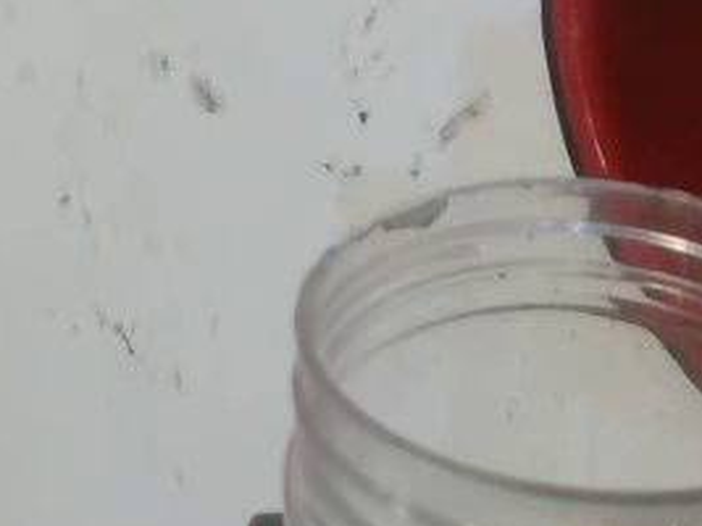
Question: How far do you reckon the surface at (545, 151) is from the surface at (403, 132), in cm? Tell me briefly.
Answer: approx 4.2 centimetres

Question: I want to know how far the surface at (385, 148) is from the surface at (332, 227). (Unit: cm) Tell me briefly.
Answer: That's roughly 3.2 centimetres.

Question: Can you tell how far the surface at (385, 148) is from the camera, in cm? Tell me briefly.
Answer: I'd estimate 38.9 centimetres.

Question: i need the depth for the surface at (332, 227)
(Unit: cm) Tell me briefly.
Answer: I'd estimate 41.1 centimetres.

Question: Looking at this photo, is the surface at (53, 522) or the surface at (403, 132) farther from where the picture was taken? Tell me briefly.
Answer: The surface at (53, 522), I'd say.

